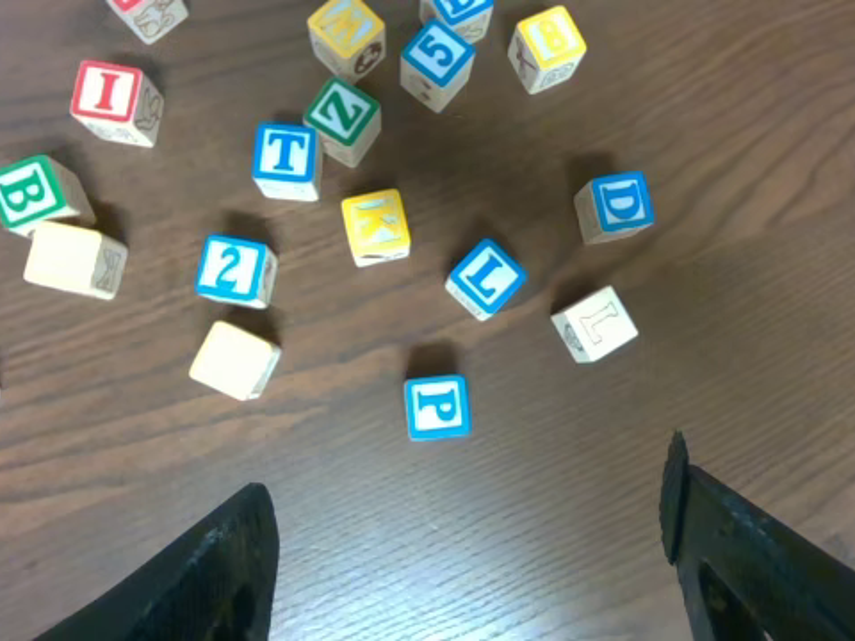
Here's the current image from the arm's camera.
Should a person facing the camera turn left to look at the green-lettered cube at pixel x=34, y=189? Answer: No.
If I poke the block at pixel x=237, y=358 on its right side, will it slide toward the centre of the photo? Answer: No.
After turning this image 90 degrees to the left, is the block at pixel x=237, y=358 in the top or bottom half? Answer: Bottom.
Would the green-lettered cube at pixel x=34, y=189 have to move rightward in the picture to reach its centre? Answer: Yes.
